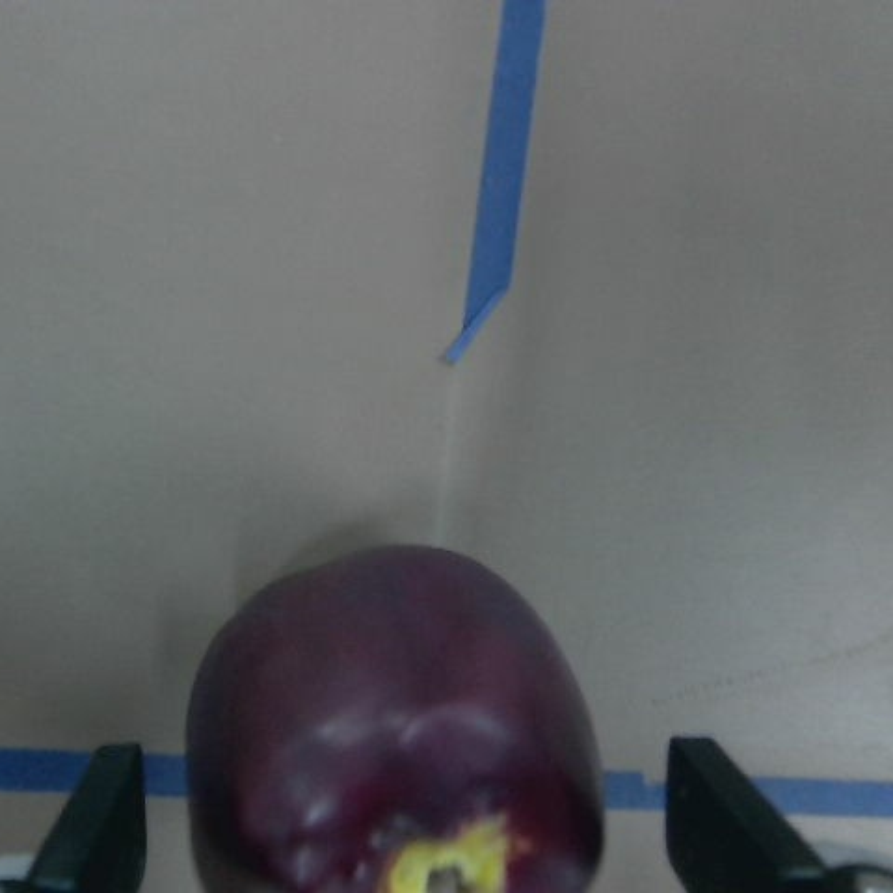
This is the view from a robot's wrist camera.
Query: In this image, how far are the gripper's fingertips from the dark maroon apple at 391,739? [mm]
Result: It's 19mm.
